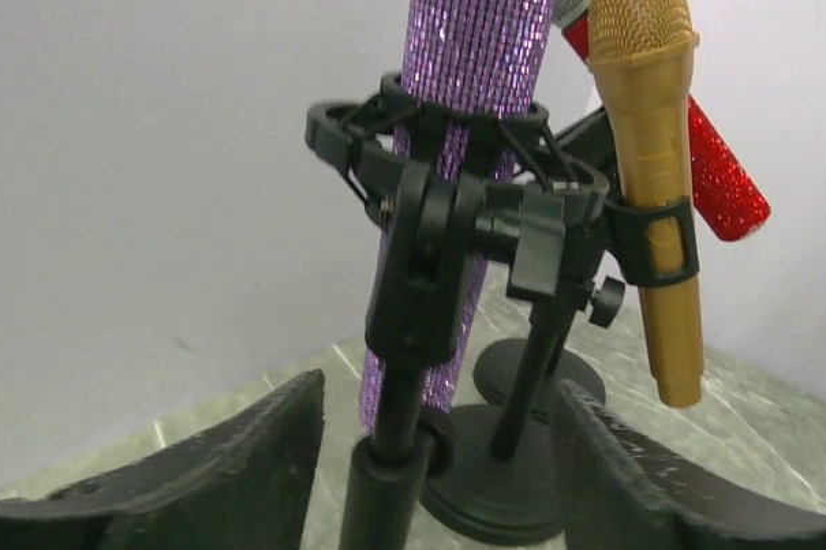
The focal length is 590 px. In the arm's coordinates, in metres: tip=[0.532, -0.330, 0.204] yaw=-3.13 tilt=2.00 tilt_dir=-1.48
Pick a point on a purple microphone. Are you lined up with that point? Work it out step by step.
Purple microphone: pixel (473, 49)
Spot straight below the gripper: (427, 435)
Error right in the image ~ -0.005 m (measured in the arm's xy plane; from this camera angle, the point appears right of the landing spot)
Error up in the image ~ 0.051 m
Image right, in the arm's axes = (cos(yaw), sin(yaw)) = (cos(-3.13), sin(-3.13)) = (-1.000, -0.012)
Image up, in the arm's axes = (-sin(yaw), cos(yaw)) = (0.012, -1.000)
Move = error right * image right + error up * image up = -0.005 * (-1.000, -0.012) + 0.051 * (0.012, -1.000) = (0.006, -0.051) m
New position = tip + move = (0.532, -0.330) + (0.006, -0.051) = (0.538, -0.381) m
Length of the move = sqrt(0.006**2 + (-0.051)**2) = 0.051 m
Lined up (within 0.02 m)? 0.051 >= 0.02, so no
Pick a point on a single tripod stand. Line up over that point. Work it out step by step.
Single tripod stand: pixel (410, 281)
Spot straight below the gripper: (427, 435)
Error right in the image ~ -0.010 m
Error up in the image ~ -0.019 m (measured in the arm's xy plane; from this camera angle, the point appears above the landing spot)
Image right, in the arm's axes = (cos(yaw), sin(yaw)) = (cos(-3.13), sin(-3.13)) = (-1.000, -0.012)
Image up, in the arm's axes = (-sin(yaw), cos(yaw)) = (0.012, -1.000)
Move = error right * image right + error up * image up = -0.010 * (-1.000, -0.012) + (-0.019) * (0.012, -1.000) = (0.010, 0.019) m
New position = tip + move = (0.532, -0.330) + (0.010, 0.019) = (0.542, -0.311) m
Length of the move = sqrt(0.010**2 + 0.019**2) = 0.021 m
Lined up to begin with (within 0.02 m)? 0.021 >= 0.02, so no
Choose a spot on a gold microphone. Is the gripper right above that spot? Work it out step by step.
Gold microphone: pixel (656, 193)
Spot straight below the gripper: (427, 435)
Error right in the image ~ 0.098 m
Error up in the image ~ 0.162 m
Image right, in the arm's axes = (cos(yaw), sin(yaw)) = (cos(-3.13), sin(-3.13)) = (-1.000, -0.012)
Image up, in the arm's axes = (-sin(yaw), cos(yaw)) = (0.012, -1.000)
Move = error right * image right + error up * image up = 0.098 * (-1.000, -0.012) + 0.162 * (0.012, -1.000) = (-0.096, -0.163) m
New position = tip + move = (0.532, -0.330) + (-0.096, -0.163) = (0.436, -0.493) m
Length of the move = sqrt((-0.096)**2 + (-0.163)**2) = 0.189 m
Lined up (within 0.02 m)? 0.189 >= 0.02, so no
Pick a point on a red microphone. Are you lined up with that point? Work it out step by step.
Red microphone: pixel (724, 179)
Spot straight below the gripper: (427, 435)
Error right in the image ~ 0.176 m
Error up in the image ~ 0.263 m
Image right, in the arm's axes = (cos(yaw), sin(yaw)) = (cos(-3.13), sin(-3.13)) = (-1.000, -0.012)
Image up, in the arm's axes = (-sin(yaw), cos(yaw)) = (0.012, -1.000)
Move = error right * image right + error up * image up = 0.176 * (-1.000, -0.012) + 0.263 * (0.012, -1.000) = (-0.173, -0.265) m
New position = tip + move = (0.532, -0.330) + (-0.173, -0.265) = (0.359, -0.595) m
Length of the move = sqrt((-0.173)**2 + (-0.265)**2) = 0.316 m
Lined up (within 0.02 m)? 0.316 >= 0.02, so no
